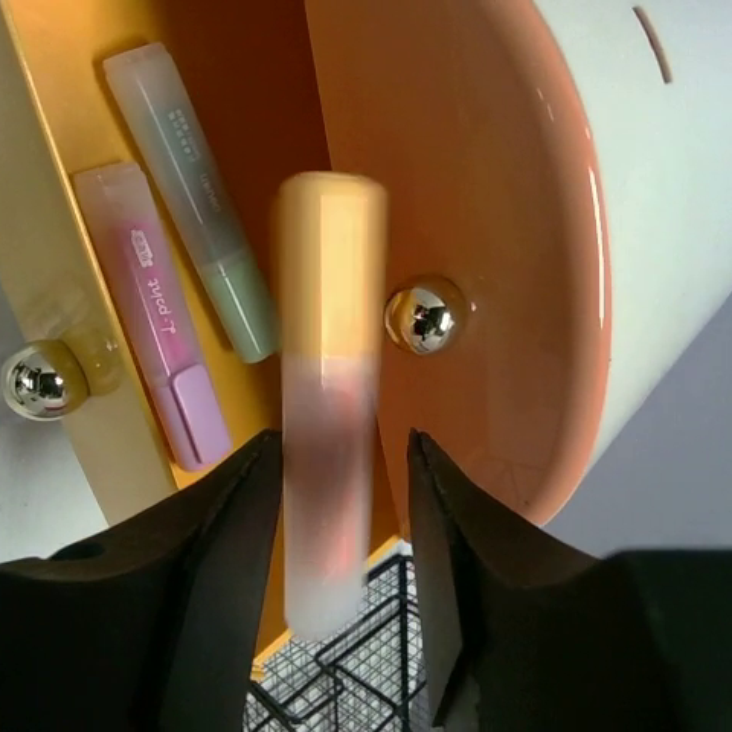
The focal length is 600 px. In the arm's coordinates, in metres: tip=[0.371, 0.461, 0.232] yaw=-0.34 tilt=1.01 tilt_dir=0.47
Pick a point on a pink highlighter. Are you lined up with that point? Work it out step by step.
Pink highlighter: at (154, 321)
Where the gripper would land if lowered straight down: (342, 441)
Offset right in the picture ≈ 0.001 m
Offset up in the picture ≈ 0.021 m
Picture right, in the arm's axes = (cos(yaw), sin(yaw)) = (cos(-0.34), sin(-0.34)) = (0.943, -0.333)
Picture up, in the arm's axes = (-sin(yaw), cos(yaw)) = (0.333, 0.943)
Move = offset right * picture right + offset up * picture up = 0.001 * (0.943, -0.333) + 0.021 * (0.333, 0.943) = (0.008, 0.019) m
Target = tip + move = (0.371, 0.461) + (0.008, 0.019) = (0.379, 0.480) m
Length of the move = sqrt(0.008^2 + 0.019^2) = 0.021 m
Lined up (within 0.02 m)? 0.021 >= 0.02, so no
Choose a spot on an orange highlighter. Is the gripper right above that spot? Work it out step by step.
Orange highlighter: at (330, 305)
Where the gripper would land if lowered straight down: (342, 441)
Offset right in the picture ≈ -0.007 m
Offset up in the picture ≈ 0.035 m
Picture right, in the arm's axes = (cos(yaw), sin(yaw)) = (cos(-0.34), sin(-0.34)) = (0.943, -0.333)
Picture up, in the arm's axes = (-sin(yaw), cos(yaw)) = (0.333, 0.943)
Move = offset right * picture right + offset up * picture up = -0.007 * (0.943, -0.333) + 0.035 * (0.333, 0.943) = (0.005, 0.035) m
Target = tip + move = (0.371, 0.461) + (0.005, 0.035) = (0.376, 0.496) m
Length of the move = sqrt(0.005^2 + 0.035^2) = 0.035 m
Lined up (within 0.02 m)? 0.035 >= 0.02, so no
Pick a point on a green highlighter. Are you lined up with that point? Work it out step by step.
Green highlighter: at (192, 199)
Where the gripper would land if lowered straight down: (342, 441)
Offset right in the picture ≈ 0.018 m (measured parallel to the ground, though from here the point appears left of the landing spot)
Offset up in the picture ≈ 0.063 m
Picture right, in the arm's axes = (cos(yaw), sin(yaw)) = (cos(-0.34), sin(-0.34)) = (0.943, -0.333)
Picture up, in the arm's axes = (-sin(yaw), cos(yaw)) = (0.333, 0.943)
Move = offset right * picture right + offset up * picture up = 0.018 * (0.943, -0.333) + 0.063 * (0.333, 0.943) = (0.038, 0.053) m
Target = tip + move = (0.371, 0.461) + (0.038, 0.053) = (0.409, 0.514) m
Length of the move = sqrt(0.038^2 + 0.053^2) = 0.065 m
Lined up (within 0.02 m)? 0.065 >= 0.02, so no
